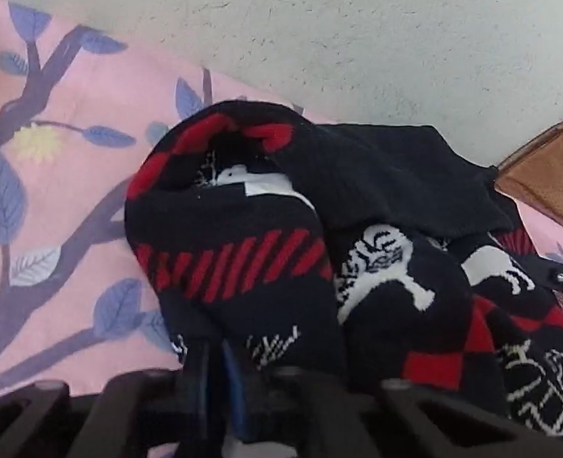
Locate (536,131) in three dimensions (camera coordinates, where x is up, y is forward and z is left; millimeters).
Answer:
(92, 419, -246)

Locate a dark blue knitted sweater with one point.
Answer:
(376,269)

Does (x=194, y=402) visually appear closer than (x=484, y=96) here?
Yes

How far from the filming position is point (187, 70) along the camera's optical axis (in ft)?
0.972

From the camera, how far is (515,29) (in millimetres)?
331

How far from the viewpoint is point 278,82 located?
1.152 ft

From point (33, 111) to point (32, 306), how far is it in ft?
0.360

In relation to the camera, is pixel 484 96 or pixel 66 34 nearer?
pixel 66 34

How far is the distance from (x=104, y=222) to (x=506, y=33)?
1.055ft

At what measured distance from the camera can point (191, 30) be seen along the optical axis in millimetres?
310

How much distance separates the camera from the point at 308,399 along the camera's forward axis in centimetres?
9.2

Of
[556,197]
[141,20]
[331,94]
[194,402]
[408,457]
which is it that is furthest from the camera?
[556,197]

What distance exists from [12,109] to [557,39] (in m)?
0.395

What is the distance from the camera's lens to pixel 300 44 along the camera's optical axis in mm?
331

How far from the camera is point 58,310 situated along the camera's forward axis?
16.9cm

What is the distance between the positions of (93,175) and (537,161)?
405 millimetres

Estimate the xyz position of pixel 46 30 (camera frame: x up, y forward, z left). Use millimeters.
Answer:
(122, 257, 140)

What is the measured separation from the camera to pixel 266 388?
0.105m
